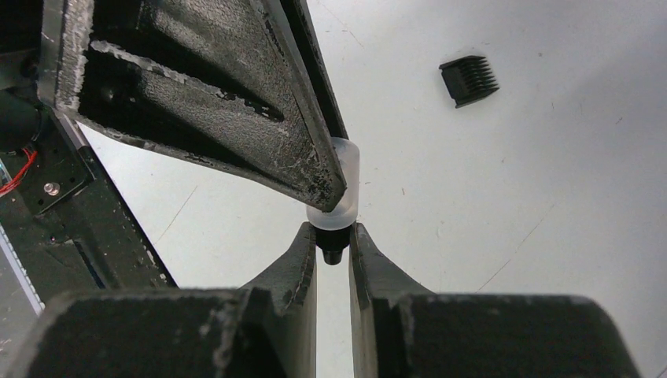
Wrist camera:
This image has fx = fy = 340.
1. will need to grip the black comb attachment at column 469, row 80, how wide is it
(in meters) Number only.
0.052
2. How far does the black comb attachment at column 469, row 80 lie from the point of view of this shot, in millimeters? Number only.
352
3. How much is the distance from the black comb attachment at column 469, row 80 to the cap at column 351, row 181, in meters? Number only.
0.286
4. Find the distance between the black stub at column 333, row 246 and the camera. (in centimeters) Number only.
13.3
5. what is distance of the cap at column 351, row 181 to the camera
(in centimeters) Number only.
12.5
